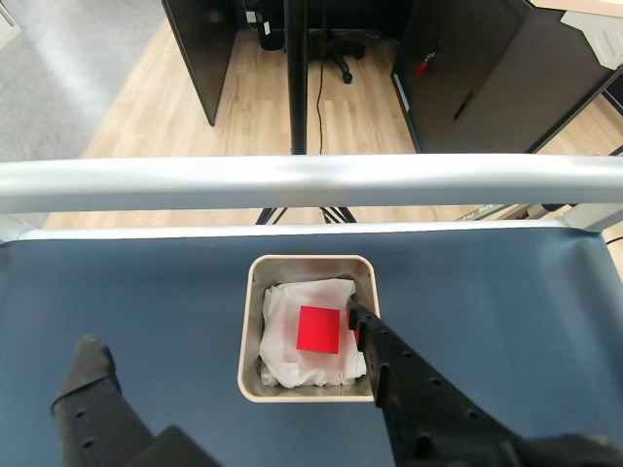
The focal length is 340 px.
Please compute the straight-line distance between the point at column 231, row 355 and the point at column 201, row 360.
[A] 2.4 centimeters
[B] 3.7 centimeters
[A] 2.4 centimeters
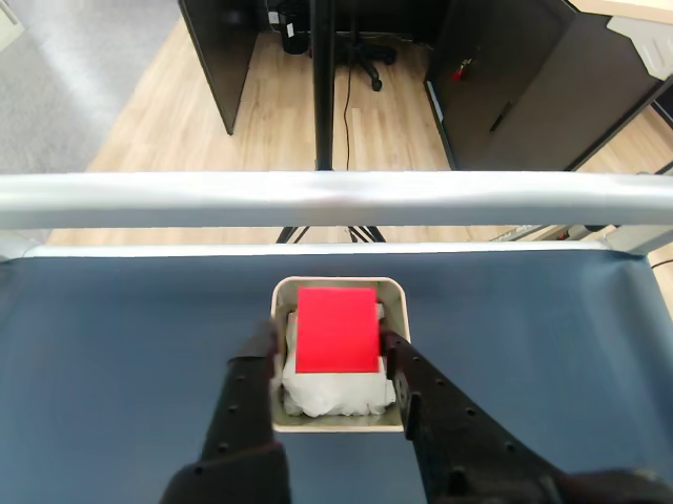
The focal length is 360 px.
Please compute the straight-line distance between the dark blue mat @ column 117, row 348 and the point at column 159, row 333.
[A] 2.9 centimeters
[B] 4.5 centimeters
[A] 2.9 centimeters
